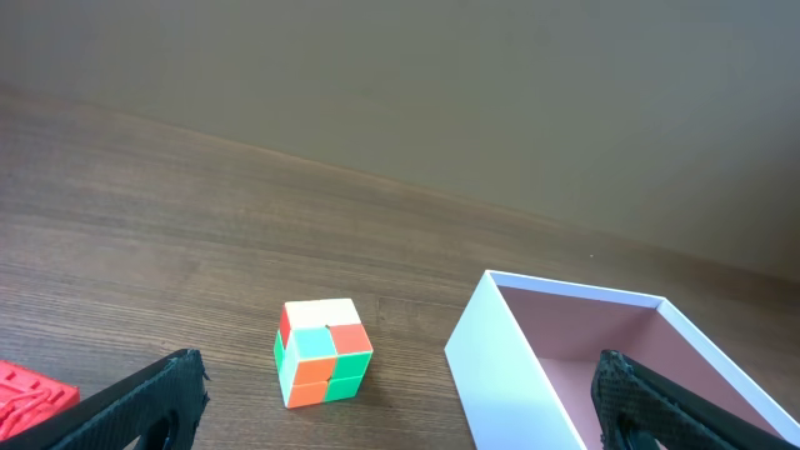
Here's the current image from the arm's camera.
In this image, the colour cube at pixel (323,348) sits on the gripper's left.
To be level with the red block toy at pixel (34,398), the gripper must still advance 4.4 centimeters.
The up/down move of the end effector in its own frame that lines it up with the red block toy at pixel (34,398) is 6.1 centimeters down.
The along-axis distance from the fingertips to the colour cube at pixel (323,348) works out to 12.2 centimeters.
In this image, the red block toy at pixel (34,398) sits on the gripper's left.
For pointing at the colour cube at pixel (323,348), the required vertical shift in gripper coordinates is down.
